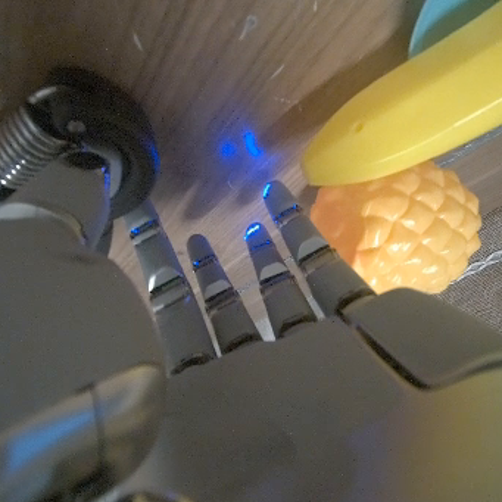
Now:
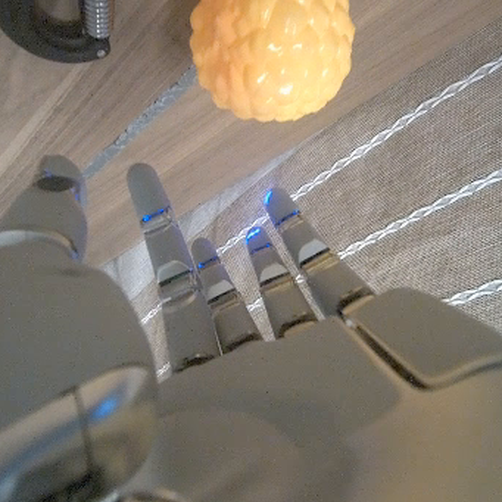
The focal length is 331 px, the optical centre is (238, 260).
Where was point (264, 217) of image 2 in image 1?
hidden
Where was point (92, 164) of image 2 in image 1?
hidden
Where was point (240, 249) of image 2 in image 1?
hidden
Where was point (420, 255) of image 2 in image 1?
out of view
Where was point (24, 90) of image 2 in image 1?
[231, 254]
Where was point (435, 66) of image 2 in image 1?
out of view
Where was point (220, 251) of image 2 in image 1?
hidden
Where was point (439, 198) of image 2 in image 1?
out of view
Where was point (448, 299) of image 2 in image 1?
out of view
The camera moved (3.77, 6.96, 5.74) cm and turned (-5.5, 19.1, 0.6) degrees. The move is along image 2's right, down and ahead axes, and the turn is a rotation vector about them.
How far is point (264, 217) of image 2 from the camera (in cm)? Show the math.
Same point in image 1: hidden, so can't triangulate
Depth ≈ 52.5 cm
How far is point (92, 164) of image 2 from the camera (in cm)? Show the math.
Same point in image 1: hidden, so can't triangulate
Depth ≈ 32.4 cm
